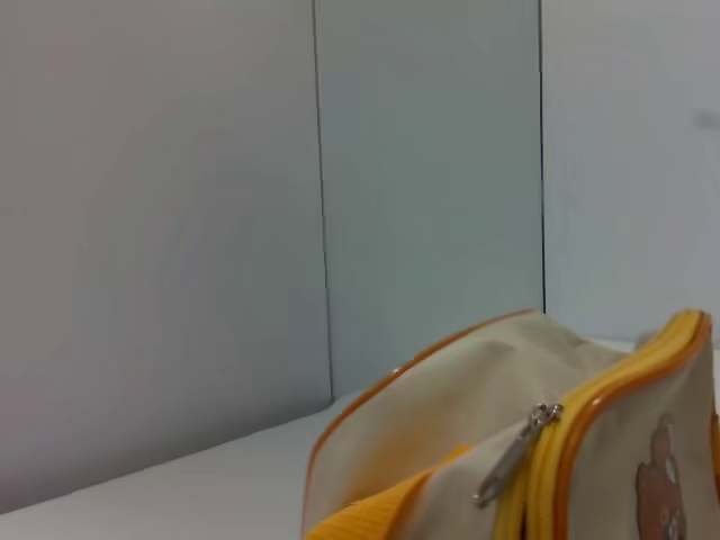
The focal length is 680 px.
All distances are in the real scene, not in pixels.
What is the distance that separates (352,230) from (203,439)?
234mm

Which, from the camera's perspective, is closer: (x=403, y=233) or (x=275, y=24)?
(x=275, y=24)

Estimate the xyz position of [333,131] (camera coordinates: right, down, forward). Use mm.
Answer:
(-17, -128, 617)

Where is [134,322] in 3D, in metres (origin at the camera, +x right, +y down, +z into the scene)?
(-0.153, 0.035, 0.483)

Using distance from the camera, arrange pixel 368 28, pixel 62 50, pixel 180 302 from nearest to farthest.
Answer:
pixel 62 50 → pixel 180 302 → pixel 368 28

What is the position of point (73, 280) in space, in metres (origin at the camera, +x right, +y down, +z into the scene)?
(-0.181, 0.005, 0.449)

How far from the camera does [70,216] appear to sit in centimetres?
44.5

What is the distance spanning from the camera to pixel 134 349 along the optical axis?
485 millimetres

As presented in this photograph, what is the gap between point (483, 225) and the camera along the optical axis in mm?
814

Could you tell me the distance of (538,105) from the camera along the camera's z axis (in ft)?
2.91

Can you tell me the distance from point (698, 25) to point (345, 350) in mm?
541

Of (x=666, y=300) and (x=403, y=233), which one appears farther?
(x=666, y=300)

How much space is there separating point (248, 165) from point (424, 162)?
0.784ft

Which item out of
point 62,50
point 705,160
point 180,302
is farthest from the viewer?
point 705,160

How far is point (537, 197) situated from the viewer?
0.90 m

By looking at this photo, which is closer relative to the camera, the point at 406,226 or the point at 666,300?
the point at 406,226

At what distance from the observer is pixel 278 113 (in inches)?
22.28

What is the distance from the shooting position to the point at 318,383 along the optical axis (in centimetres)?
62.4

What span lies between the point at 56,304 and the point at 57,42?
164 mm

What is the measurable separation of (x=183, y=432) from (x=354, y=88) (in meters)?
0.34

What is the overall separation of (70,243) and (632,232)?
0.66m

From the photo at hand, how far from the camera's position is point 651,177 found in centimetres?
82.4

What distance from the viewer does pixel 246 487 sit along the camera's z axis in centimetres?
46.1
